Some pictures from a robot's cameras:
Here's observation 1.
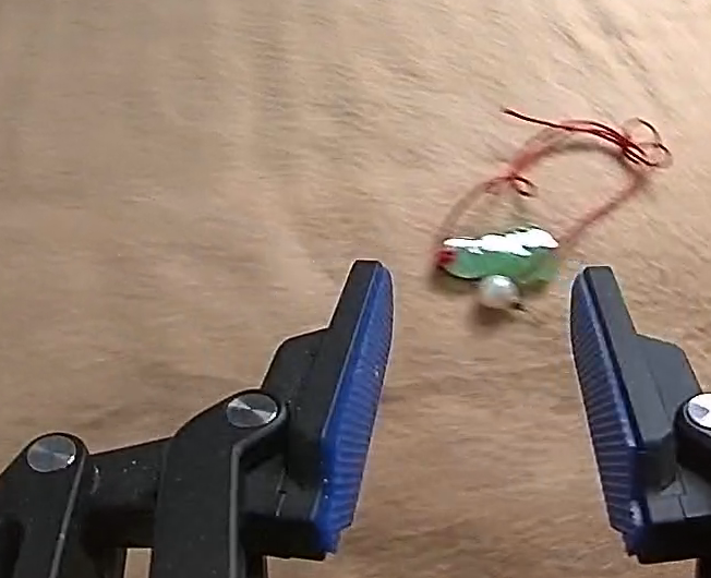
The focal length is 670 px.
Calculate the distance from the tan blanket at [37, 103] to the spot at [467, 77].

0.143 metres

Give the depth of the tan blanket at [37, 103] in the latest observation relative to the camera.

0.195 metres

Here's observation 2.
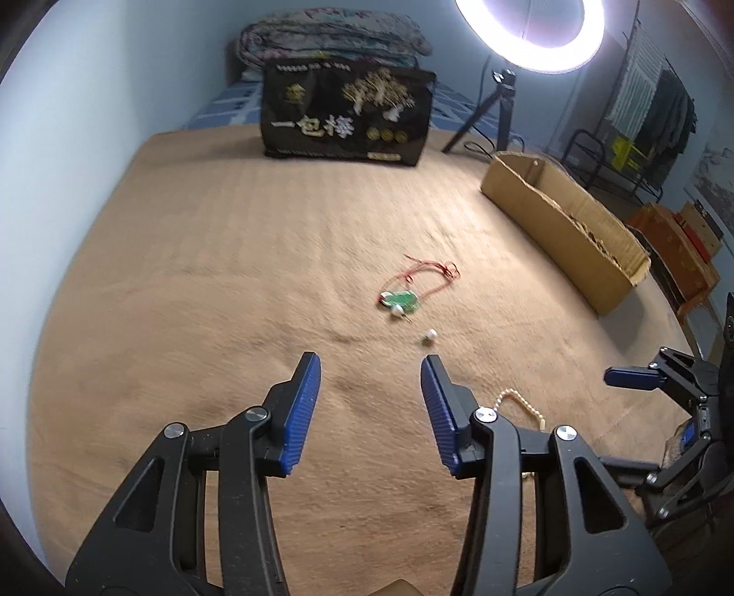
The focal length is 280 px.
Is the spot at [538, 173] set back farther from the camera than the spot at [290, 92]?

Yep

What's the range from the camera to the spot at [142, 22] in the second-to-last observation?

0.215 metres

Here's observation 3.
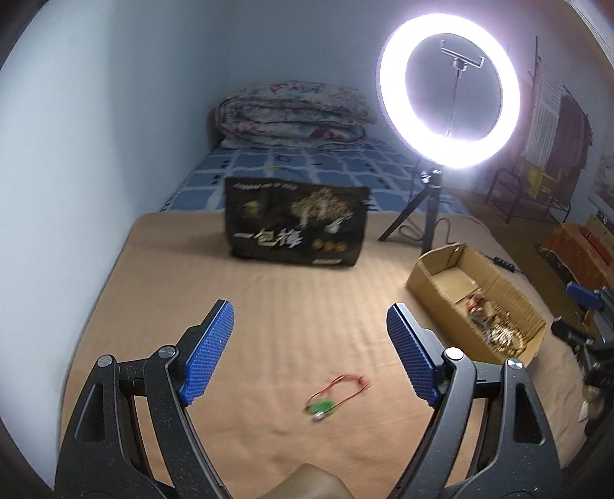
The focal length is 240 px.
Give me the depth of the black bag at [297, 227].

0.391 metres

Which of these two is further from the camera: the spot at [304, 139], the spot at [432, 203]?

The spot at [304, 139]

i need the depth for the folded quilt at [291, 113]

0.946 metres

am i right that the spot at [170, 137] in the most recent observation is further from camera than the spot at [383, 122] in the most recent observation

Nope

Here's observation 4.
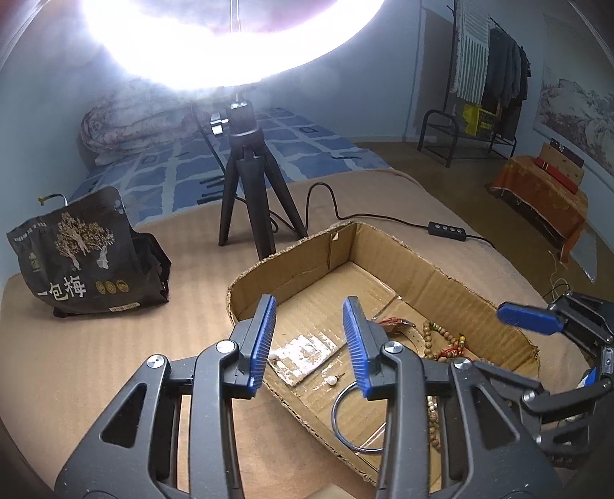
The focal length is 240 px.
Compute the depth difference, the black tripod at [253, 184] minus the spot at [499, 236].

-0.686 metres

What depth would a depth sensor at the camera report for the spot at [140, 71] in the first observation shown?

0.204 metres

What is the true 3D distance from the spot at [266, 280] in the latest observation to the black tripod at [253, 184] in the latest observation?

0.088 metres

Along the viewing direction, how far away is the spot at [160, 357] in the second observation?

0.165 metres

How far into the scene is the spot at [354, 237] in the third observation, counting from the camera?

0.392 metres

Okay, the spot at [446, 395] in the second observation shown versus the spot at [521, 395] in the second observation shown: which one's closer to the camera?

The spot at [446, 395] in the second observation shown

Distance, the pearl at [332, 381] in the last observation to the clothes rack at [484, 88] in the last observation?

2.332 metres

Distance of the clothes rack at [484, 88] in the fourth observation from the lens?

1.265 metres

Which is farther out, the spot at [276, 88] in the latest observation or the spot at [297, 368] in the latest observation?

The spot at [276, 88] in the latest observation

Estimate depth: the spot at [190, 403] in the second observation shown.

0.153 metres

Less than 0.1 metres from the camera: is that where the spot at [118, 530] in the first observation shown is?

Yep

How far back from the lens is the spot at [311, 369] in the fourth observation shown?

0.187 metres

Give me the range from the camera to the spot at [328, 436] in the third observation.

0.197 metres

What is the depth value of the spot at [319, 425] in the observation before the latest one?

0.208 metres

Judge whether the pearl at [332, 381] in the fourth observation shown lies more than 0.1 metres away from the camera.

Yep

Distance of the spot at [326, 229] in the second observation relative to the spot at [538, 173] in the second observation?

0.402 metres

